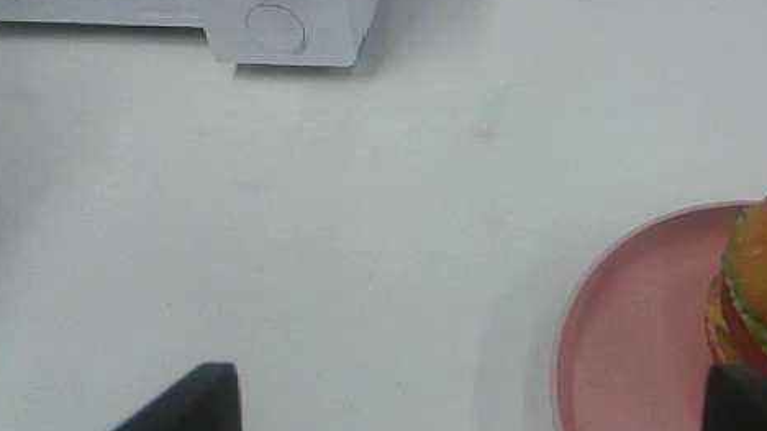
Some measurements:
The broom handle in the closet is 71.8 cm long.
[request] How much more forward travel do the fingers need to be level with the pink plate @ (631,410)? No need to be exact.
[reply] 0.22 m.
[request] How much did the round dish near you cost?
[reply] I can't tell its price from a photo.
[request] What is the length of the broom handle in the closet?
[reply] 71.8 cm
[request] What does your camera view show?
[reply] It shows a mostly bare white surface with a burger on a pink plate at the right, part of a white object at the top left, and dark gripper tips at the bottom.
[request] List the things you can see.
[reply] A pink plate, a toy-like burger, a white surface, part of a white object, and dark gripper tips.
